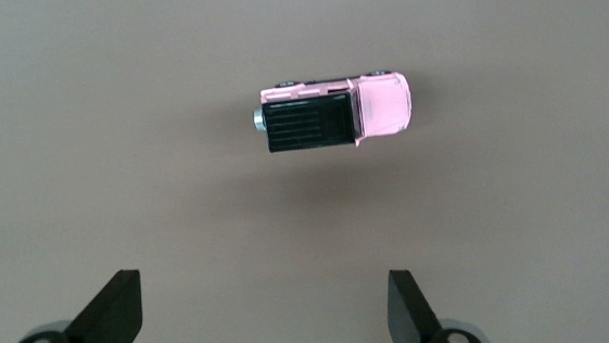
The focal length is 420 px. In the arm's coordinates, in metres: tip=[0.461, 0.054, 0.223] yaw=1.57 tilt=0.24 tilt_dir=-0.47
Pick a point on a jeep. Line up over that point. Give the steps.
Jeep: pixel (334, 114)
Going straight down, the gripper lands at: (304, 128)
Gap right in the picture ≈ 0.025 m
Gap up in the picture ≈ 0.012 m
Picture right, in the arm's axes = (cos(yaw), sin(yaw)) = (cos(1.57), sin(1.57)) = (0.001, 1.000)
Picture up, in the arm's axes = (-sin(yaw), cos(yaw)) = (-1.000, 0.001)
Move = gap right × picture right + gap up × picture up = 0.025 × (0.001, 1.000) + 0.012 × (-1.000, 0.001) = (-0.012, 0.025) m
Goal = tip + move = (0.461, 0.054) + (-0.012, 0.025) = (0.449, 0.079) m
Distance to move = √((-0.012)² + 0.025²) = 0.028 m
Lined up before moving (within 0.02 m)? 0.028 ≥ 0.02, so no
